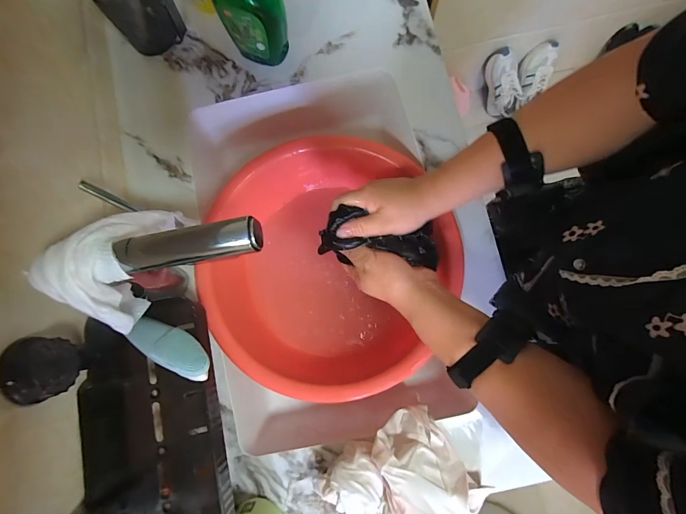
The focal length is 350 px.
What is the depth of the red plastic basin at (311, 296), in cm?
52.9
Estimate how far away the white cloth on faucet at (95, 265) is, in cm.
32.8
